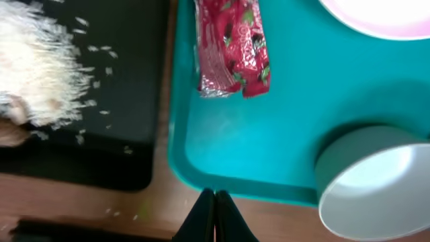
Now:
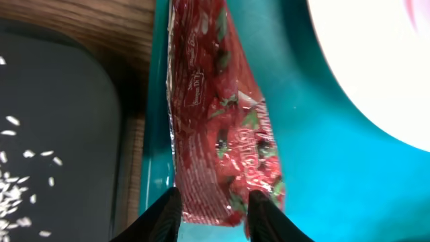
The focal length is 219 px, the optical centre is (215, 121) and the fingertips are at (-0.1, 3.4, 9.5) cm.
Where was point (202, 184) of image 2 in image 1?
[214, 61]
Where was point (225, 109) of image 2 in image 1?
[231, 3]
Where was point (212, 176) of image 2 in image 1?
[221, 58]
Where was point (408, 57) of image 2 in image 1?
out of view
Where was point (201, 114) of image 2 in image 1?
[216, 5]
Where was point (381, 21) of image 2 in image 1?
out of view
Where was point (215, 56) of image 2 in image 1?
out of view
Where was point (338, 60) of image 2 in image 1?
out of view
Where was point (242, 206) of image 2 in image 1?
[241, 80]
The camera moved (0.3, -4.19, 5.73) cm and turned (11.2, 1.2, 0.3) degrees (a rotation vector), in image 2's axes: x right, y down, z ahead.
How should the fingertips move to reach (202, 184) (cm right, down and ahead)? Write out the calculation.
In image 1: (214, 61)
Lens distortion: small
Without the rotation = (214, 61) rotated by (-11.2, -1.2, -0.3) degrees = (209, 105)
Shift in y = 105 - 184 = -79 px
Pixels from centre = 105 - 121 = -16 px
Depth = (focal length * move down - pixels from centre * move ahead) / shift = (219 * (-4.19) - (-16) * 5.73) / (-79) = (-917.61 - (-91.68)) / (-79) = -825.93 / (-79) = 10.5 cm
Right of the camera = (x - centre x) * depth / focal length = (202 - 215) * 10.5 / 219 = -0.6 cm
Down from the camera = (y - centre y) * depth / focal length = (184 - 121) * 10.5 / 219 = 3.0 cm
From the fingertips = (right, down, depth) - fingertips = (-0.6, 3.0, 10.5) - (-0.1, 3.4, 9.5) = (-0.5, -0.4, 1.0) cm
Between the fingers? maybe
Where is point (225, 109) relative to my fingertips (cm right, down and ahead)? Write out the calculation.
In image 1: (231, 3)
Lens distortion: small
Without the rotation = (231, 3) rotated by (-11.2, -1.2, -0.3) degrees = (225, 54)
Shift in y = 54 - 109 = -55 px
Pixels from centre = 54 - 121 = -67 px
Depth = (focal length * move down - pixels from centre * move ahead) / shift = (219 * (-4.19) - (-67) * 5.73) / (-55) = (-917.61 - (-383.91)) / (-55) = -533.7 / (-55) = 9.7 cm
Right of the camera = (x - centre x) * depth / focal length = (225 - 215) * 9.7 / 219 = 0.4 cm
Down from the camera = (y - centre y) * depth / focal length = (109 - 121) * 9.7 / 219 = -0.5 cm
From the fingertips = (right, down, depth) - fingertips = (0.4, -0.5, 9.7) - (-0.1, 3.4, 9.5) = (0.5, -3.9, 0.2) cm
Between the fingers? no
